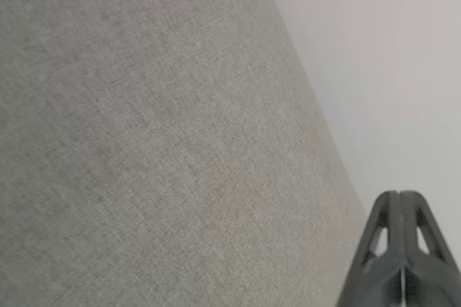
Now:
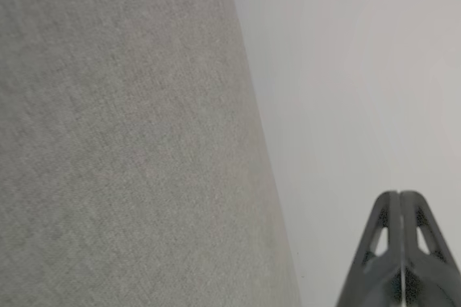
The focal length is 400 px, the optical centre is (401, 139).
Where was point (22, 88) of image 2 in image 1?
[153, 163]
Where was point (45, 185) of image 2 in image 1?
[182, 237]
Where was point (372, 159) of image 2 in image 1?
[449, 170]
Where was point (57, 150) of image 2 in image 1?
[186, 208]
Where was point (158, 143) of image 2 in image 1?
[259, 189]
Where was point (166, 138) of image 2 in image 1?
[264, 183]
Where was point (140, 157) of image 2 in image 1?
[247, 203]
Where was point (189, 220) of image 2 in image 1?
[295, 251]
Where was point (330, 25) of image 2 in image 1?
[384, 53]
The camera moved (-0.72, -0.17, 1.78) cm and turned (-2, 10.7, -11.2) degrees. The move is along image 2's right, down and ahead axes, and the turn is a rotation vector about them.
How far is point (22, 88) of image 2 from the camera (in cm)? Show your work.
Match in image 1: (153, 163)
Lens distortion: too large to triangulate
Estimated depth ≈ 14.9 cm
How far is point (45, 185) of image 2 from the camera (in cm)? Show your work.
Match in image 1: (182, 237)
Lens distortion: too large to triangulate
Estimated depth ≈ 15.7 cm
